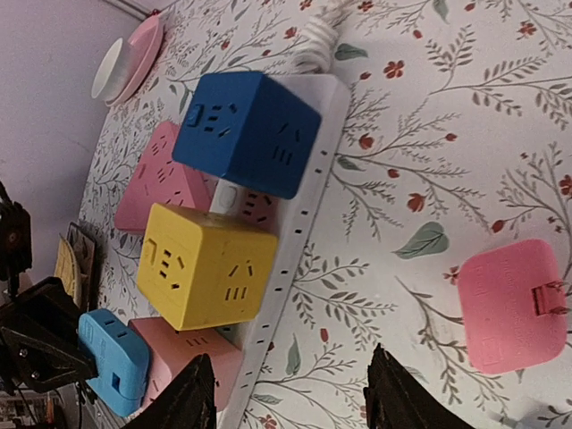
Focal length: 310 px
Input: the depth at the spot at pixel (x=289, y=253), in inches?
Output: Looks like 7.6in.
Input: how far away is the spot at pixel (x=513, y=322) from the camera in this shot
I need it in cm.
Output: The spot at pixel (x=513, y=322) sits about 11.5cm away.
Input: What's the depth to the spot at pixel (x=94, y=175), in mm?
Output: About 533mm from the camera.
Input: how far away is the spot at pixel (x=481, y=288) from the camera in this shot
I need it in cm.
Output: Around 12.9cm.
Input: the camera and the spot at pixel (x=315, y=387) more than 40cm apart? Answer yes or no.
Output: no
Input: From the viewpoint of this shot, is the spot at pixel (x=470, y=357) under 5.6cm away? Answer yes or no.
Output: no
